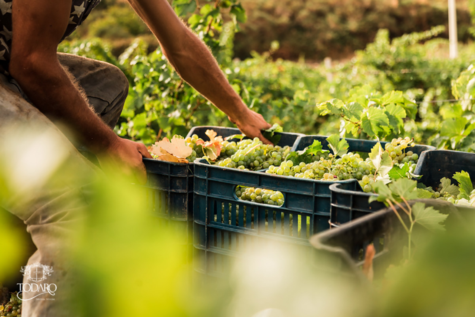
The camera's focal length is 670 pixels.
1. Estimate how far from the lens the blue plastic crate located at <257, 218> is. I need it in feet. A rough figure will do. Reply in plain English.
Maybe 5 feet.
